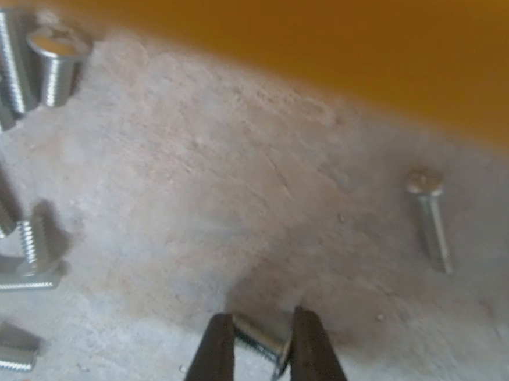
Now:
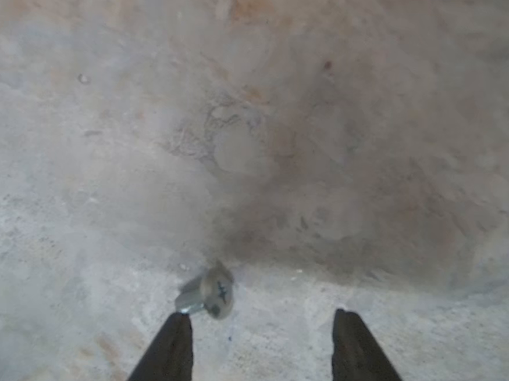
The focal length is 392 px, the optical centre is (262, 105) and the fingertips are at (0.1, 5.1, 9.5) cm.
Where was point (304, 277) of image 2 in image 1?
out of view
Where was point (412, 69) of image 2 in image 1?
out of view
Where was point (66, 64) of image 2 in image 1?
[170, 357]
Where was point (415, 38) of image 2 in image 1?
out of view
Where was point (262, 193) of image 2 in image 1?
out of view
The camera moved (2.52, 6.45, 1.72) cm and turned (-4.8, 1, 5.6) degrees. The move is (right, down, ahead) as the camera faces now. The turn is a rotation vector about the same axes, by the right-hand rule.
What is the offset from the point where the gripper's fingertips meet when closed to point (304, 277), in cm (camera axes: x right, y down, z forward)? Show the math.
Same point in image 1: out of view, so can't triangulate
Depth ≈ 10.8 cm
Right of the camera ≈ 1.2 cm
Down from the camera ≈ 4.4 cm
From the fingertips = (right, down, depth) - fingertips = (1.2, 4.4, 10.8) - (0.1, 5.1, 9.5) = (1.1, -0.7, 1.3) cm
Between the fingers? maybe
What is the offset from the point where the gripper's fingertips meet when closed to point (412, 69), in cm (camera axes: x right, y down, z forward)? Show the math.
Same point in image 1: out of view, so can't triangulate
Depth ≈ 8.8 cm
Right of the camera = (x - centre x) × depth / focal length = (412 - 262) × 8.8 / 392 = 3.4 cm
Down from the camera = (y - centre y) × depth / focal length = (69 - 105) × 8.8 / 392 = -0.8 cm
From the fingertips = (right, down, depth) - fingertips = (3.4, -0.8, 8.8) - (0.1, 5.1, 9.5) = (3.3, -5.9, -0.7) cm
Between the fingers? no
